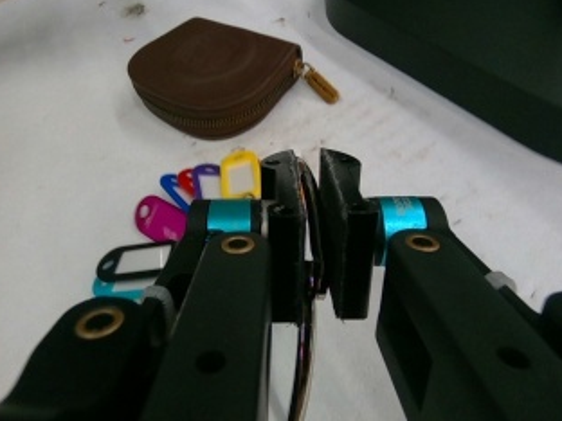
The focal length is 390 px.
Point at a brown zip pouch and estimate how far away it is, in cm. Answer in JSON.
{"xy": [213, 74], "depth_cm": 24.3}
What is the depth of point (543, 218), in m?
0.17
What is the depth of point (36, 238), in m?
0.22
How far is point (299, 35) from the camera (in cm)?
30.0
